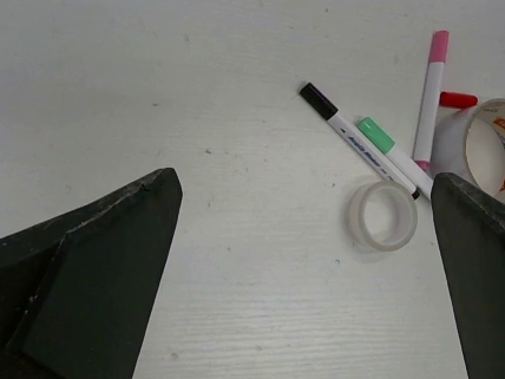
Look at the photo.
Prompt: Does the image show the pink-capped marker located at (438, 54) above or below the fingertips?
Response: above

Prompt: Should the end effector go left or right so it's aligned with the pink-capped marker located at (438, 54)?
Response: right

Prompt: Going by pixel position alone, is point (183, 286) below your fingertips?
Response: yes

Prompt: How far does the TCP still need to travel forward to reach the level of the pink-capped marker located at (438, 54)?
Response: ~8.5 inches

